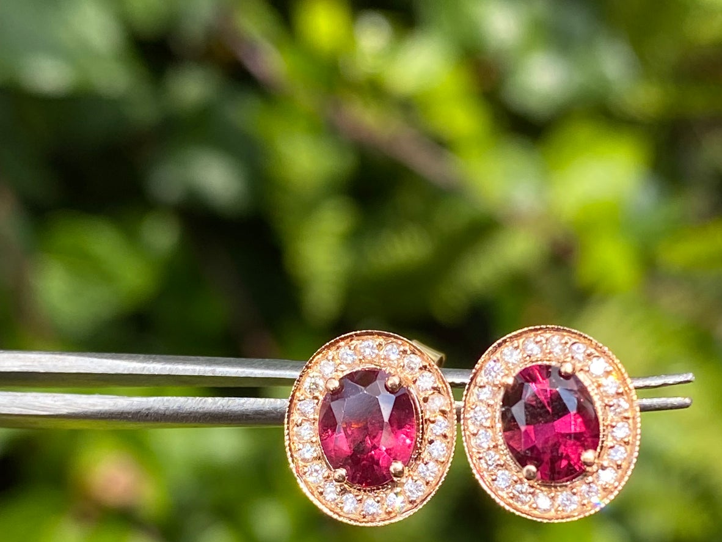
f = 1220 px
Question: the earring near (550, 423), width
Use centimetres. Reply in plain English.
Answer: Best guess: 1.0cm.

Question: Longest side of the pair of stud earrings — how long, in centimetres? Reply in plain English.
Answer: My estimate is 2.0cm.

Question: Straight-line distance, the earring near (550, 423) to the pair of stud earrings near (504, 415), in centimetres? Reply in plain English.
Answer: It's about 0.3cm.

